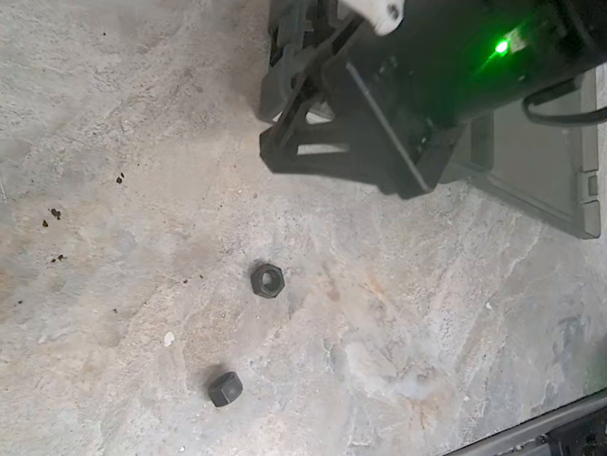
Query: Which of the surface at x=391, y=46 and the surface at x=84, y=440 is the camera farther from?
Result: The surface at x=84, y=440.
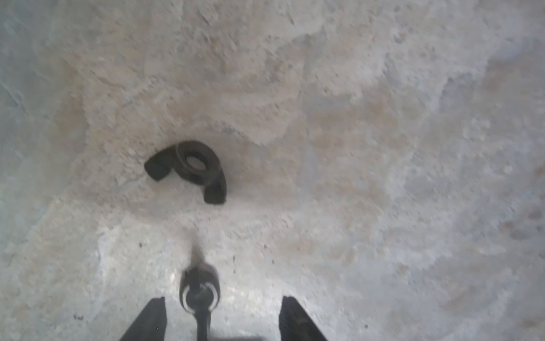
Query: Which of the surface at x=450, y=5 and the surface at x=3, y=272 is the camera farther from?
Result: The surface at x=450, y=5.
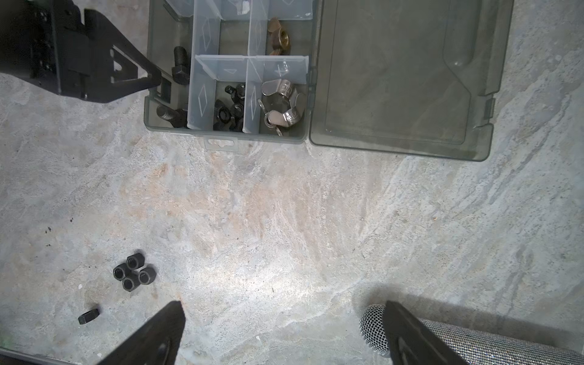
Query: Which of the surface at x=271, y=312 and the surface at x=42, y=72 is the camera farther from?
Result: The surface at x=271, y=312.
